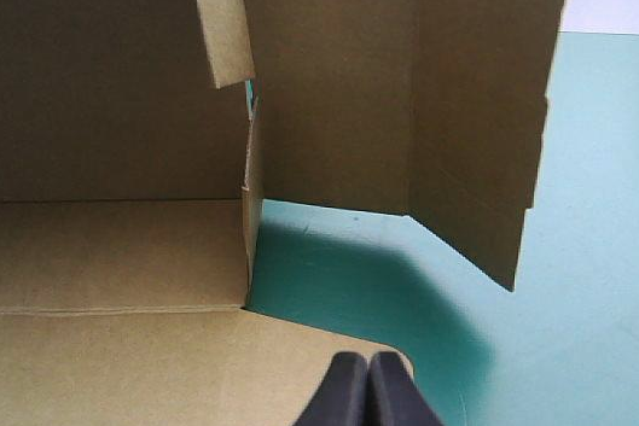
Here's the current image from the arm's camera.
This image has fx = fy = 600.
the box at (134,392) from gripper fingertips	220 mm
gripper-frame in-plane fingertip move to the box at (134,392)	115 mm to the left / 108 mm down
